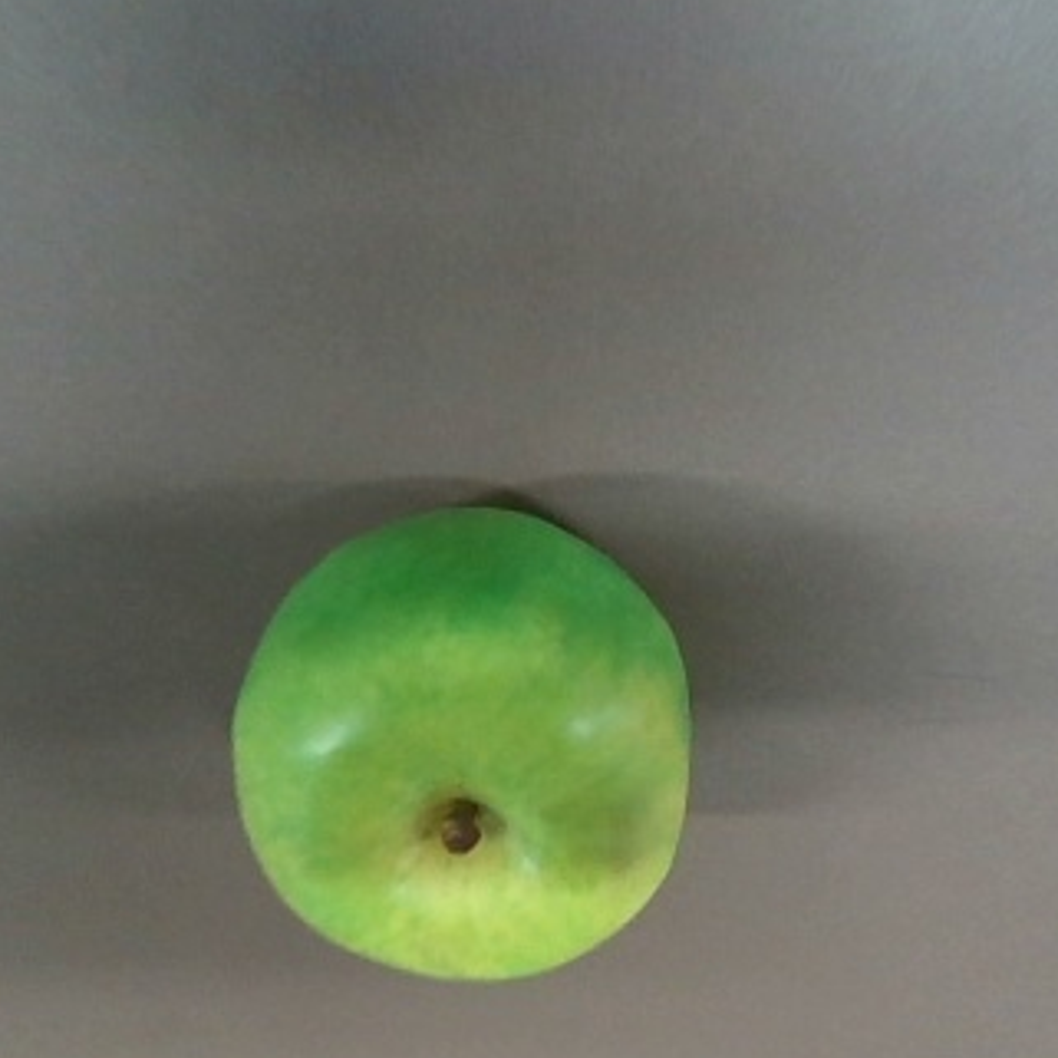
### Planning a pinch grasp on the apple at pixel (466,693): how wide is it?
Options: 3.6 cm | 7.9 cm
7.9 cm

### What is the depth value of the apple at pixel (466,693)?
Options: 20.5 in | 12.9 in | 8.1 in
8.1 in

